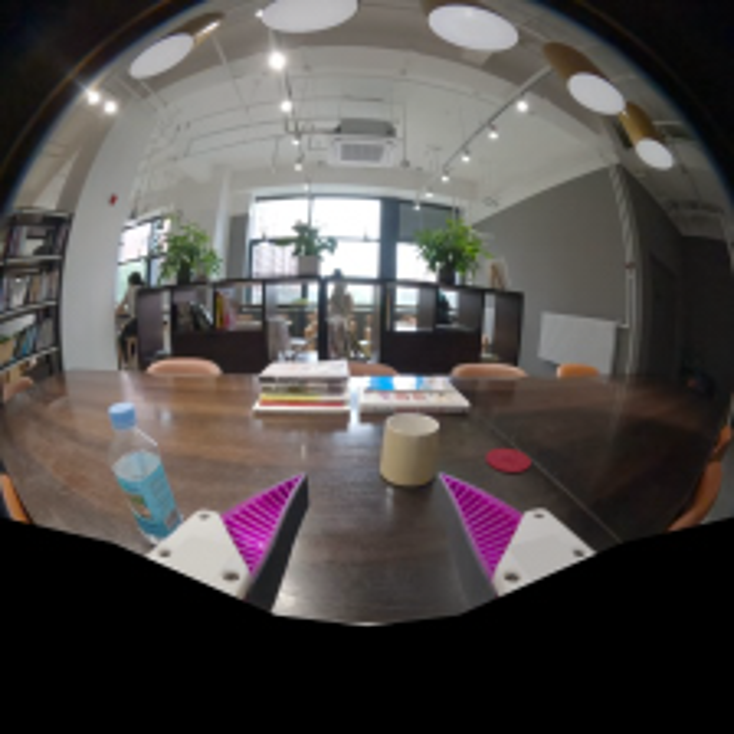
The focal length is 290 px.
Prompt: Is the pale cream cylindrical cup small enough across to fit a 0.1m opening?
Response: Yes.

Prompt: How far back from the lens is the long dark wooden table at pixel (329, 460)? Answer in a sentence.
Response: Looking through the camera, the long dark wooden table is about 0.470m away.

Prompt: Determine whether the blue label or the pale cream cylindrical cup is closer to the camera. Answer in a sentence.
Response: In the depth comparison of the blue label and the pale cream cylindrical cup, the closer one is the blue label.

